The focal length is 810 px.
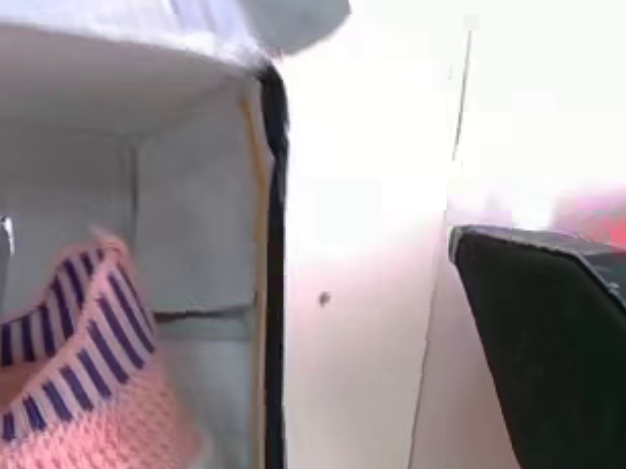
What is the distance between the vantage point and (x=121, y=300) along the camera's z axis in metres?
0.154

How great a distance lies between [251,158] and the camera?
0.162 m

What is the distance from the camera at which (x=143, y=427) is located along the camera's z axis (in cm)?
15.1

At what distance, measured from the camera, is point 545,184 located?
0.306 m

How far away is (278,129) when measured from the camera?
0.158m

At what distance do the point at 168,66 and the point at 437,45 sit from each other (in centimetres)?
15.6

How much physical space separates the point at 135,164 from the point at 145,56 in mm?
54

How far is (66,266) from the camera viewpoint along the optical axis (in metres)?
0.157

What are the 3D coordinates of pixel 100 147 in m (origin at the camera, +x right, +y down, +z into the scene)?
(-0.053, -0.022, 0.195)

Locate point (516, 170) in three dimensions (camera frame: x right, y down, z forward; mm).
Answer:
(71, -23, 302)

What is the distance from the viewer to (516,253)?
0.092 metres

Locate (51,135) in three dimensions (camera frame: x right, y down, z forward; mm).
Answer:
(-63, -24, 187)

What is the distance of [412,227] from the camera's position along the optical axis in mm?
267

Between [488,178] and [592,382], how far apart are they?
220 mm

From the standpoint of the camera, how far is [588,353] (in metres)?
0.078
